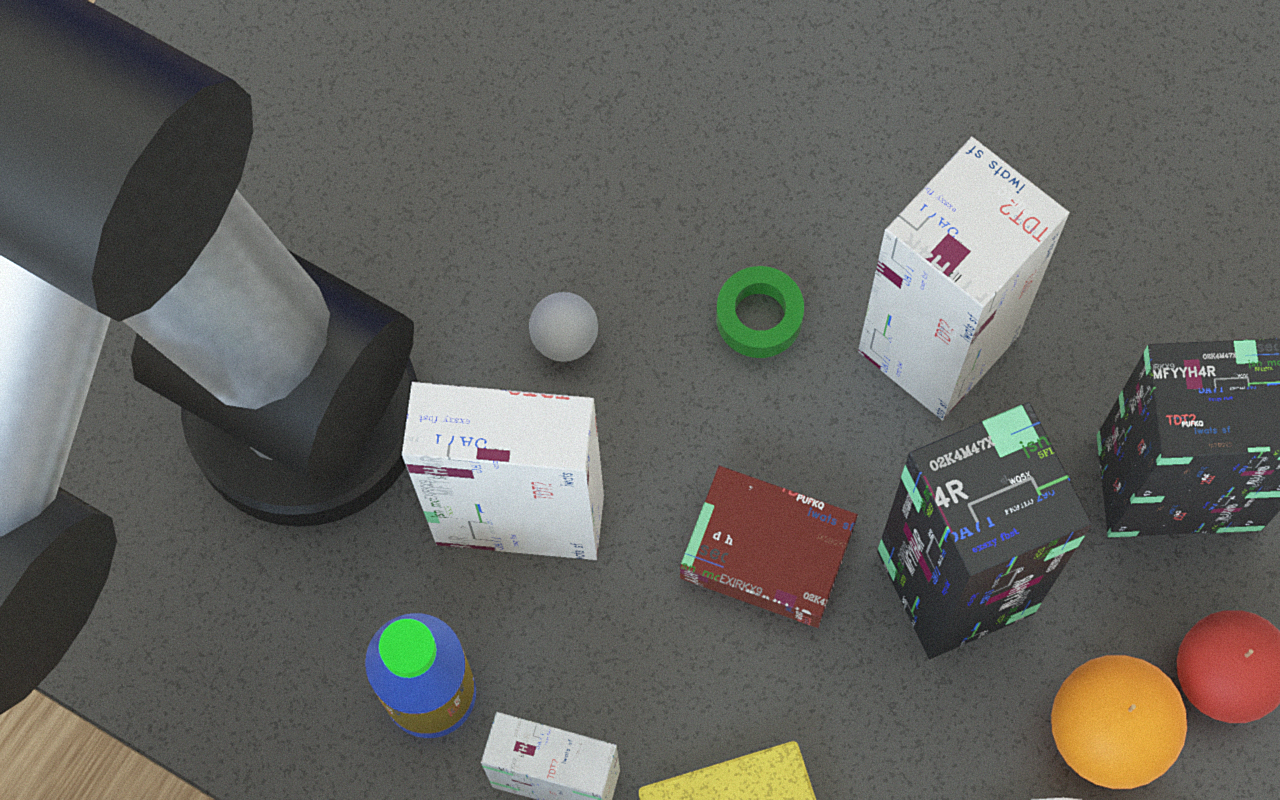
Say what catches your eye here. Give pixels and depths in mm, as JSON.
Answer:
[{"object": "ball", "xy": [563, 326], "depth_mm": 1405}]

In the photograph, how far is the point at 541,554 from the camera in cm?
140.0

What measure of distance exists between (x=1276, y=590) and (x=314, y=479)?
0.579 m

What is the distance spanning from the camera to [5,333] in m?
0.954

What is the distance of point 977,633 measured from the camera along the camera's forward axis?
136.2 centimetres

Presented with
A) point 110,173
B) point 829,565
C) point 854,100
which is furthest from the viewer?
point 854,100

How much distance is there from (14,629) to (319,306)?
0.277 metres

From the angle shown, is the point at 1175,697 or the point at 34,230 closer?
the point at 34,230

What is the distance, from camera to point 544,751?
1276 millimetres

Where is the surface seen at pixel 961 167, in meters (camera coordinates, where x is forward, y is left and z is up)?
(1.264, -0.177, 0.128)

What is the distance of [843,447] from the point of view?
4.662 ft

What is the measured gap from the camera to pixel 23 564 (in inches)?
40.26

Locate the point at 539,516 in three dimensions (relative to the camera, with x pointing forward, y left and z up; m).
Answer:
(1.318, 0.058, -0.067)

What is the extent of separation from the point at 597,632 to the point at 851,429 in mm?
202

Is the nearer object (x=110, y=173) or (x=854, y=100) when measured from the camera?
(x=110, y=173)

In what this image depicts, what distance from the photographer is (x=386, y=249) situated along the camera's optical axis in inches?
57.77

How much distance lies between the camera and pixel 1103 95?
1.495 metres

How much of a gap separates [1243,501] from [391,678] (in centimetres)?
50.0
